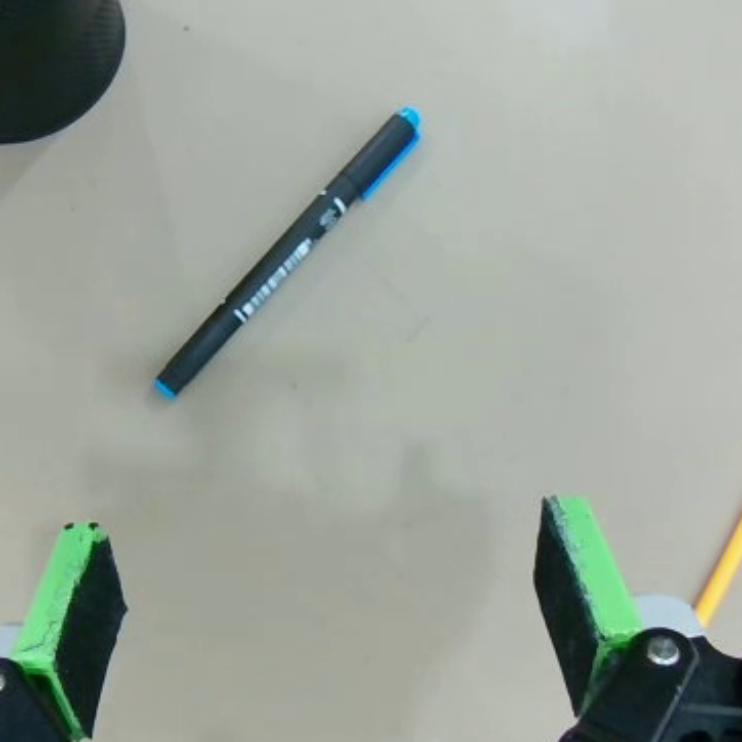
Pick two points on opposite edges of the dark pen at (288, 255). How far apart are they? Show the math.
Real size ≈ 13.1 cm
Opposite edges: (161, 393), (417, 116)
Size in pixels = √((417 - 161)² + (393 - 116)²) = 377 px
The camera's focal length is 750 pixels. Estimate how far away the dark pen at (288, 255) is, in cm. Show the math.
Distance from the camera = focal length · real size / size in pixels = 750 · 13.1 / 377 = 26.1 cm
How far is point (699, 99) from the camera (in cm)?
28.4
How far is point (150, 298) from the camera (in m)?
0.245
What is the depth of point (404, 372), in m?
0.255
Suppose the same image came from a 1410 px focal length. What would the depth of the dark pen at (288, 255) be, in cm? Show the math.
Distance from the camera = focal length · real size / size in pixels = 1410 · 13.1 / 377 = 49.0 cm
